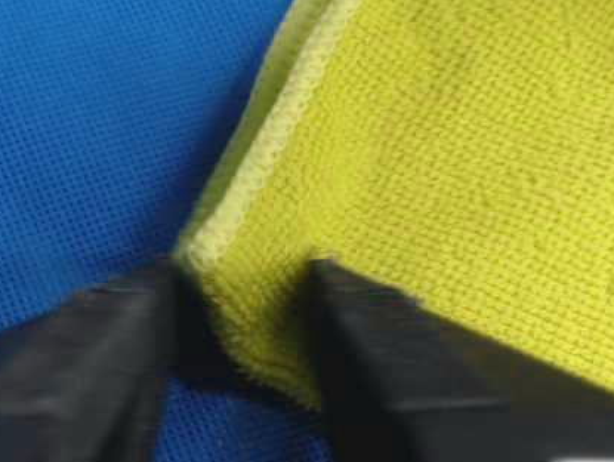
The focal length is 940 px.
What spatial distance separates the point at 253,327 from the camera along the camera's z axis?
14.6 cm

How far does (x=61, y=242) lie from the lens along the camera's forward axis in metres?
0.14

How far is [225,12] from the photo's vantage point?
0.519ft

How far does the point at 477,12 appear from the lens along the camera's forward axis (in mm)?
172

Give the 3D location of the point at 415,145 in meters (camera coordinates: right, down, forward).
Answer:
(0.019, -0.015, 0.165)

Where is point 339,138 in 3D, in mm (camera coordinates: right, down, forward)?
(6, -16, 162)

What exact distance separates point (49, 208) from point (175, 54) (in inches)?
1.32

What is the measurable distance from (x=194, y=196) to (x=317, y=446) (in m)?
0.04

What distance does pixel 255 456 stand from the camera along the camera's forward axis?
13.0cm

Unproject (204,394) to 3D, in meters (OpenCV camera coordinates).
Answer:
(-0.015, 0.024, 0.137)

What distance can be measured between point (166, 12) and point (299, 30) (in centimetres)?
2.5

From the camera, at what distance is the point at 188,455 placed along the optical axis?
13.0cm

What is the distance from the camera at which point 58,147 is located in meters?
0.15

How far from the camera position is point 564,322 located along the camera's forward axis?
0.16 metres

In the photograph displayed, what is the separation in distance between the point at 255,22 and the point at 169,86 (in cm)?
2.3

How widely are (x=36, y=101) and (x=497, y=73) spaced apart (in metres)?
0.08

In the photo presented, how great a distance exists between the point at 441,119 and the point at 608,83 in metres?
0.03

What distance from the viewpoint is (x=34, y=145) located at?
146 mm
